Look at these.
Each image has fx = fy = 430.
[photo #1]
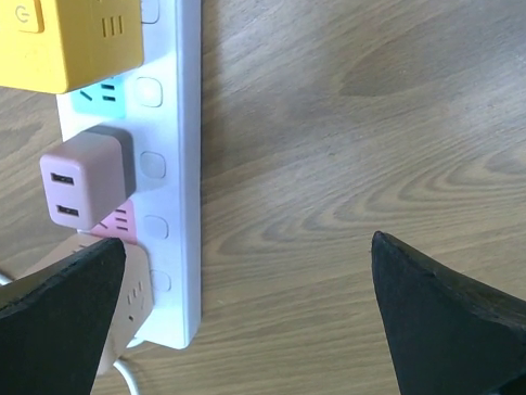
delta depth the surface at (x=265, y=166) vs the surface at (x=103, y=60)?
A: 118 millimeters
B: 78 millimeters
B
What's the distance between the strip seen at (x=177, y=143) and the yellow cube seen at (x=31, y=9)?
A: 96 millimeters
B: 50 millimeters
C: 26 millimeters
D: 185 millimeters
A
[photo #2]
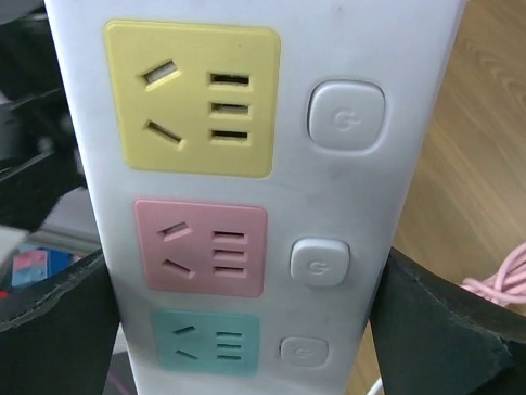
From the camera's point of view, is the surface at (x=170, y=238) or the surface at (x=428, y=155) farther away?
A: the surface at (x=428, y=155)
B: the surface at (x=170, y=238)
A
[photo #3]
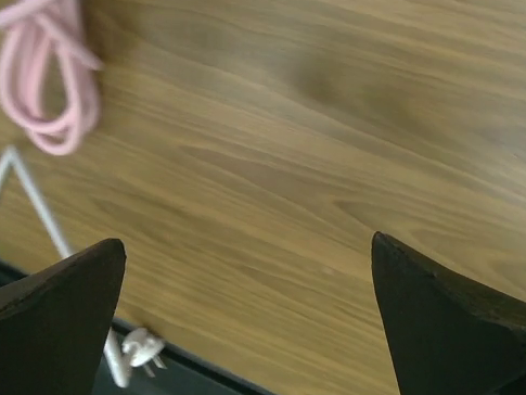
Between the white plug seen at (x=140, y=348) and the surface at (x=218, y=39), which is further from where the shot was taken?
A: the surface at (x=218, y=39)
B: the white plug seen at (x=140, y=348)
B
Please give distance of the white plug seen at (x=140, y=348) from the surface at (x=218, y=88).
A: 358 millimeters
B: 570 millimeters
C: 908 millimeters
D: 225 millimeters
D
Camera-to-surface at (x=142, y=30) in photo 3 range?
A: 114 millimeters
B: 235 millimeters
B
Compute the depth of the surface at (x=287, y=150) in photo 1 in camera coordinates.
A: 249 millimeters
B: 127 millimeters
A
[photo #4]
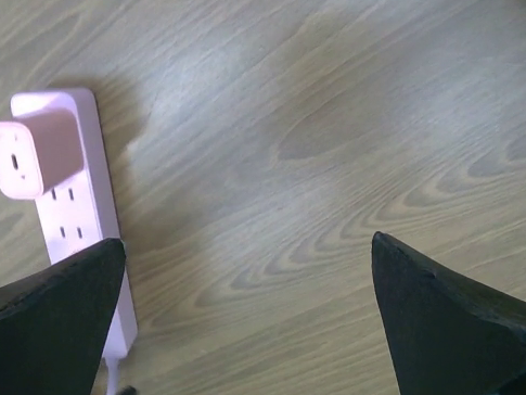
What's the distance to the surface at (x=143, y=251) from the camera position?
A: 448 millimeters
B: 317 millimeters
B
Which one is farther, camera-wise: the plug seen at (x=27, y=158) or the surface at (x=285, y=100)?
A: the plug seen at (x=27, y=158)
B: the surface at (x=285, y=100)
B
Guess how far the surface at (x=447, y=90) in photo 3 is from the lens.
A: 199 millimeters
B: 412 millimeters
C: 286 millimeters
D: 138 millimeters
A
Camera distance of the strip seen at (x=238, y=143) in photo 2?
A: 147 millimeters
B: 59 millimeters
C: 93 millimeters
C
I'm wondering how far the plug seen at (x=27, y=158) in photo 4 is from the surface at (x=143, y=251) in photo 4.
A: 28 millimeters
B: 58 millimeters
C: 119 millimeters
C
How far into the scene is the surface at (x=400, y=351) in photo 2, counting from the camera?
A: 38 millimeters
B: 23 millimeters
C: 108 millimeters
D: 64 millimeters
C
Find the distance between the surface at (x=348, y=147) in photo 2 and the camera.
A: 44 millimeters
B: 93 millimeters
B
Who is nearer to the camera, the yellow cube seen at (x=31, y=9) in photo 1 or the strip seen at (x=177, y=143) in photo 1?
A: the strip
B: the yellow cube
B
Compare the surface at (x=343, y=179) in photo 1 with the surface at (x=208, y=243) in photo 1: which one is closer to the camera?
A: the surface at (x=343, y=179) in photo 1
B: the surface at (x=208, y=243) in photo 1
A
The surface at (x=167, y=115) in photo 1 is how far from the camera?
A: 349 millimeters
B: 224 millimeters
B
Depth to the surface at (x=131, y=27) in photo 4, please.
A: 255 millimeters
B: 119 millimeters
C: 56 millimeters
A
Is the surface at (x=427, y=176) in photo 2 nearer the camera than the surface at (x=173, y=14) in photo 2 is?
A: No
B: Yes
A
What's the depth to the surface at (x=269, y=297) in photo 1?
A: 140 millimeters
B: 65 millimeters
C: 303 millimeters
C
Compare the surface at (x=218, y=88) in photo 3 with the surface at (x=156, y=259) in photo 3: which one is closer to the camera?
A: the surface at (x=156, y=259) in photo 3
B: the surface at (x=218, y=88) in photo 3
B
